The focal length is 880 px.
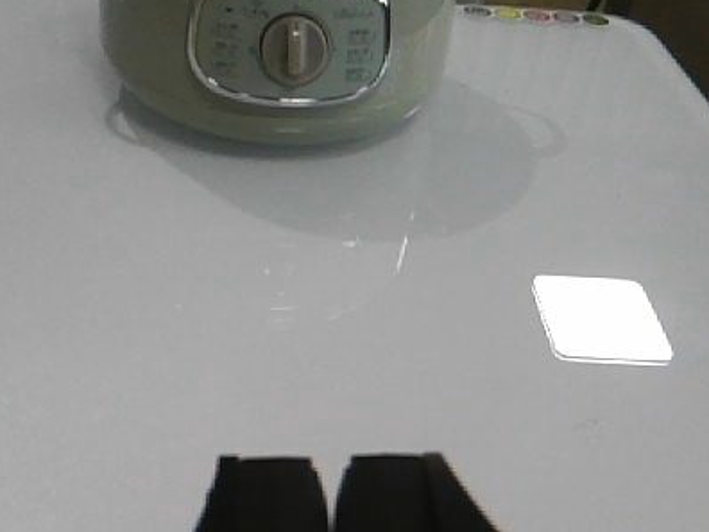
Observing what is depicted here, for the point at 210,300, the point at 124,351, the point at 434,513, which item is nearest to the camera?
the point at 434,513

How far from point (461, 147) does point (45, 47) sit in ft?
1.079

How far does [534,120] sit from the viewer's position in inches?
26.80

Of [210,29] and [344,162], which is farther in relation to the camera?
[344,162]

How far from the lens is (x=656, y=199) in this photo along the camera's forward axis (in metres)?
0.608

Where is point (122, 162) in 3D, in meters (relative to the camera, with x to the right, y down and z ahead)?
(-0.150, -0.067, 0.566)

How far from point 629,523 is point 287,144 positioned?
313mm

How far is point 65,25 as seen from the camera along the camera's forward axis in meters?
0.715

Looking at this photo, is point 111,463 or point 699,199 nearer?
point 111,463

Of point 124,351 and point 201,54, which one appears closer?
point 124,351

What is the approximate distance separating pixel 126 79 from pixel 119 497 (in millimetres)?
316

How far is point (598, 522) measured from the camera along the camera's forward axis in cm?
38.3

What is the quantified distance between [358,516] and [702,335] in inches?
17.17

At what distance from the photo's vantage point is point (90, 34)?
27.76 inches

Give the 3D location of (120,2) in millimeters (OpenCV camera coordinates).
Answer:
(-146, -164, 552)

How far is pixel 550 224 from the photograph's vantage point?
1.859ft

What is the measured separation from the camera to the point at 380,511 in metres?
0.103

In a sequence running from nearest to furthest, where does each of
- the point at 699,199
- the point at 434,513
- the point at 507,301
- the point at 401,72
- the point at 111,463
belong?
the point at 434,513, the point at 111,463, the point at 507,301, the point at 401,72, the point at 699,199

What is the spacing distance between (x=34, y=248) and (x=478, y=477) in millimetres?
272

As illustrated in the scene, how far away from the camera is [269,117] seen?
1.807 feet

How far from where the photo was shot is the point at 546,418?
0.427 m

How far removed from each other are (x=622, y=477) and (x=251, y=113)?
302 mm

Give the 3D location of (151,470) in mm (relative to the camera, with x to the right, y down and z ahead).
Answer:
(-87, 88, 375)
